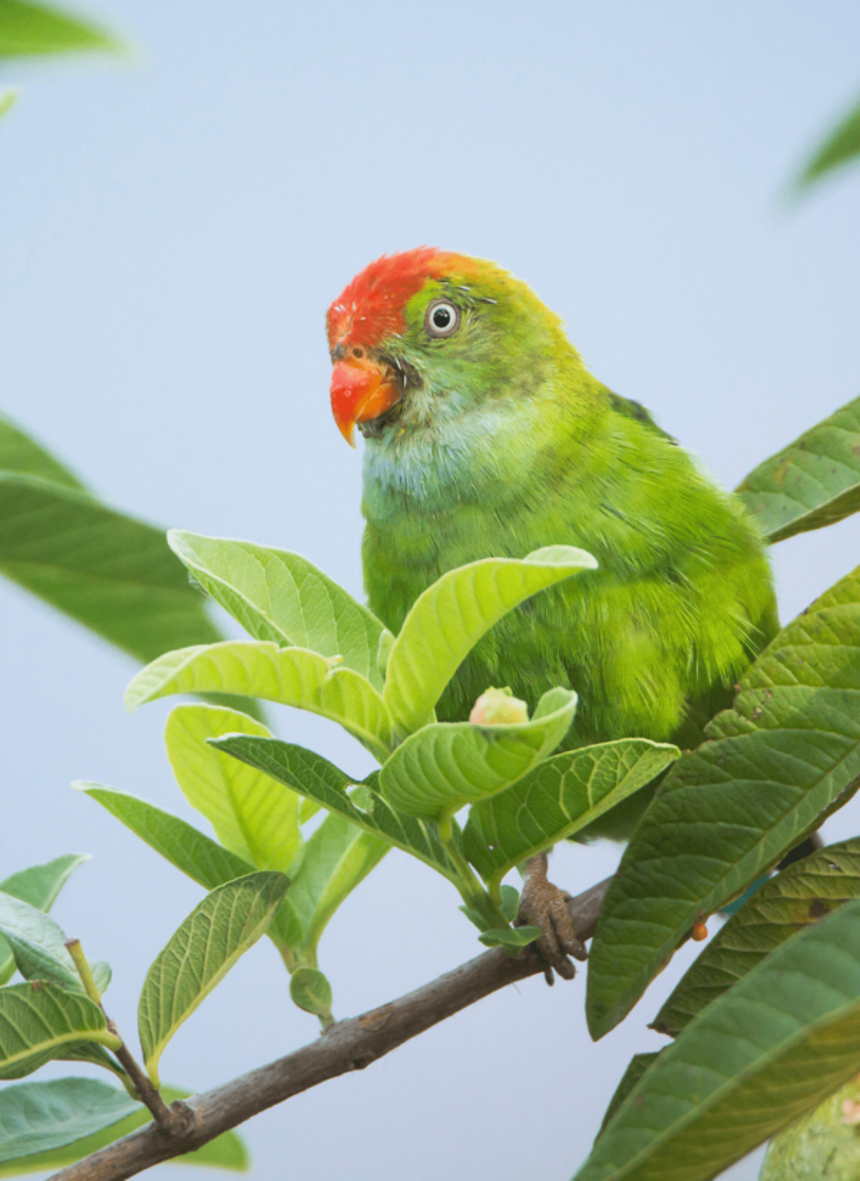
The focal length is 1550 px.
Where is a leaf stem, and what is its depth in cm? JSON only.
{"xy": [126, 1057], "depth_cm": 19.9}
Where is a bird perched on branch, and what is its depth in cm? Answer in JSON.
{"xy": [529, 488], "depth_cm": 26.2}
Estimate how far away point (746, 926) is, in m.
0.195
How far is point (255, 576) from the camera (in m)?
0.197
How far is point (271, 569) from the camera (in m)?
0.198
